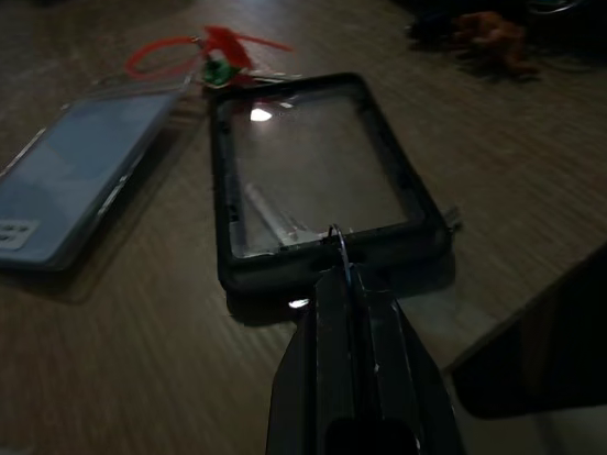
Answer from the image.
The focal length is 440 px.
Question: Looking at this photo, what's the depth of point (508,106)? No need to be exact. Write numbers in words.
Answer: eighteen centimetres

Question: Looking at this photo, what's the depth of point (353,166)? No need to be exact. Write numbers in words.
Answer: sixteen centimetres

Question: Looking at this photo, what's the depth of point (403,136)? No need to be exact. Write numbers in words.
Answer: seventeen centimetres

